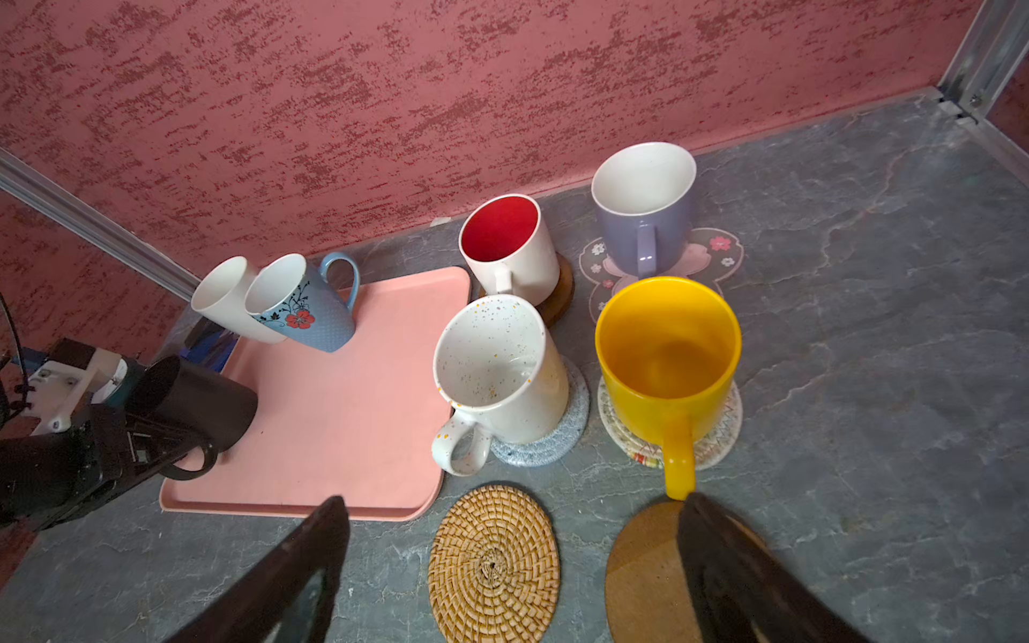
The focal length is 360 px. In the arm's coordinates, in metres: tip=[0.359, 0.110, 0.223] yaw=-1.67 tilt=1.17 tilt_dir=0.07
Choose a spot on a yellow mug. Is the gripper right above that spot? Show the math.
Yellow mug: at (673, 409)
Going straight down, the gripper lands at: (613, 576)
Gap right in the image ≈ 0.057 m
Gap up in the image ≈ 0.064 m
Image right, in the arm's axes = (cos(yaw), sin(yaw)) = (cos(-1.67), sin(-1.67)) = (-0.099, -0.995)
Image up, in the arm's axes = (-sin(yaw), cos(yaw)) = (0.995, -0.099)
Move = gap right · image right + gap up · image up = 0.057 · (-0.099, -0.995) + 0.064 · (0.995, -0.099) = (0.058, -0.063) m
Target = tip + move = (0.359, 0.110) + (0.058, -0.063) = (0.417, 0.047) m
Distance to move = √(0.058² + (-0.063)²) = 0.086 m
Lined up (within 0.02 m)? 0.086 ≥ 0.02, so no
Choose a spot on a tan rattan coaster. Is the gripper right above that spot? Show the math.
Tan rattan coaster: at (494, 568)
Going straight down, the gripper lands at: (613, 576)
Gap right in the image ≈ -0.088 m
Gap up in the image ≈ 0.007 m
Image right, in the arm's axes = (cos(yaw), sin(yaw)) = (cos(-1.67), sin(-1.67)) = (-0.099, -0.995)
Image up, in the arm's axes = (-sin(yaw), cos(yaw)) = (0.995, -0.099)
Move = gap right · image right + gap up · image up = -0.088 · (-0.099, -0.995) + 0.007 · (0.995, -0.099) = (0.016, 0.087) m
Target = tip + move = (0.359, 0.110) + (0.016, 0.087) = (0.375, 0.197) m
Distance to move = √(0.016² + 0.087²) = 0.088 m
Lined up (within 0.02 m)? 0.088 ≥ 0.02, so no
